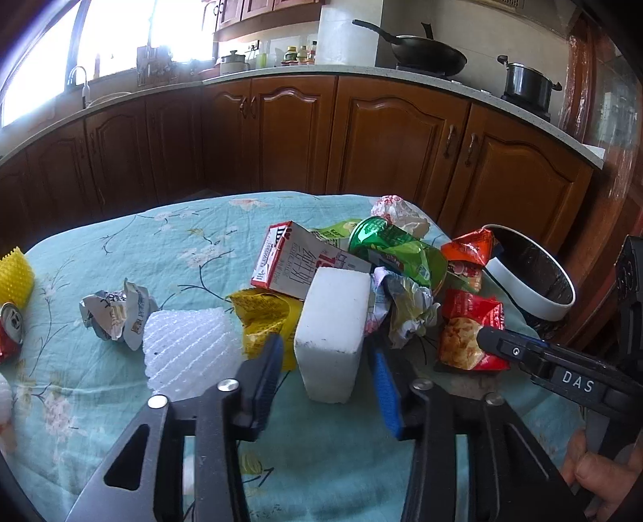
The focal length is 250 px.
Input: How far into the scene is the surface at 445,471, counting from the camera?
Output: about 4.3 cm
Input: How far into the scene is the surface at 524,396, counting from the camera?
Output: about 15.9 cm
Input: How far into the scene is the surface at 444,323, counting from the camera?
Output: about 22.1 cm
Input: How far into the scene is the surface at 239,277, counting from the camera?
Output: about 25.6 cm
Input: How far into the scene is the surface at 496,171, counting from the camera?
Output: about 58.7 cm
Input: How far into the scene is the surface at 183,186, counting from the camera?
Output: about 121.1 cm
